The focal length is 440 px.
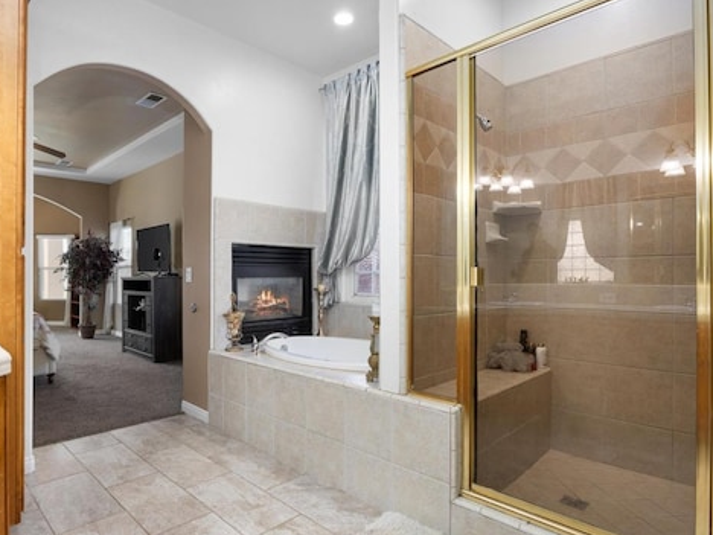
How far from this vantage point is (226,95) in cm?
336

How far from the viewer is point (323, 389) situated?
2391mm

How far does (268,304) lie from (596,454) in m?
2.50

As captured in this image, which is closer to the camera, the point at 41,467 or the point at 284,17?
the point at 41,467

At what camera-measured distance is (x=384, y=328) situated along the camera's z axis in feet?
7.23

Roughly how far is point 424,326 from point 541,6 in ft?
7.32

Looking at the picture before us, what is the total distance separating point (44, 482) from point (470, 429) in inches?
88.6

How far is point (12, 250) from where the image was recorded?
1.77 m

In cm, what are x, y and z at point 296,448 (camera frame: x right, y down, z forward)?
(-36, 106, 252)

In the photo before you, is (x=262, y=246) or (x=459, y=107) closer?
(x=459, y=107)

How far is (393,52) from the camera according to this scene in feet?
7.23

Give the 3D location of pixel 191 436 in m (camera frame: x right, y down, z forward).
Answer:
(-1.16, 1.18, 2.94)

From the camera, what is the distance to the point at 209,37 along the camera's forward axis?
327cm

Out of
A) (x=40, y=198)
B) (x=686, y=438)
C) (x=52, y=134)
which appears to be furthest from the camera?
(x=40, y=198)

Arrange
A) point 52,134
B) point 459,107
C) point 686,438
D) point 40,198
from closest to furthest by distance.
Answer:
point 686,438 → point 459,107 → point 52,134 → point 40,198

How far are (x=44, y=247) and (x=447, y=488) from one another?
9698 mm

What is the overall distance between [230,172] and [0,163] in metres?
1.70

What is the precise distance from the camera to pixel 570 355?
2.37m

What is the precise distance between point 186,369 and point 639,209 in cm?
317

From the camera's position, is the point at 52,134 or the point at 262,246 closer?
the point at 262,246

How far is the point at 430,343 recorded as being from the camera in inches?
84.1

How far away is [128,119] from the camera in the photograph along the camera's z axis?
523cm

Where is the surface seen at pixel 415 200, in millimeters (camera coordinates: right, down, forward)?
(278, -327, 2183)
